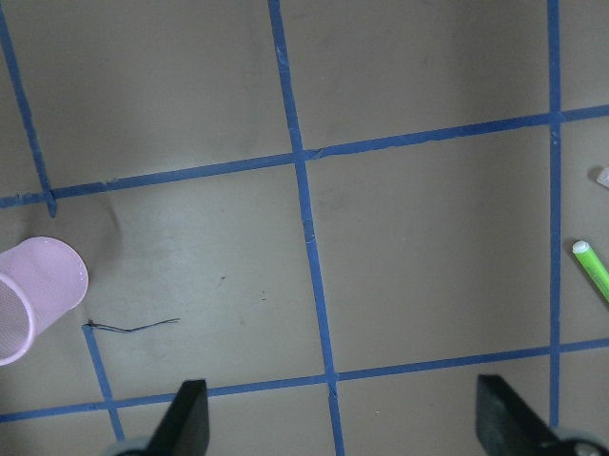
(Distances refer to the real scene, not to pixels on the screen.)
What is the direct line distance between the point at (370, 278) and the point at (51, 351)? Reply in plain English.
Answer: Close to 0.349 m.
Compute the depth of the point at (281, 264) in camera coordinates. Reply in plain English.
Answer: Around 0.444 m.
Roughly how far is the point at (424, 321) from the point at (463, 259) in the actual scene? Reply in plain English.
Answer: I'd say 0.076 m.
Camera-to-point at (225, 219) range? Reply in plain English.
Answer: Roughly 0.433 m.
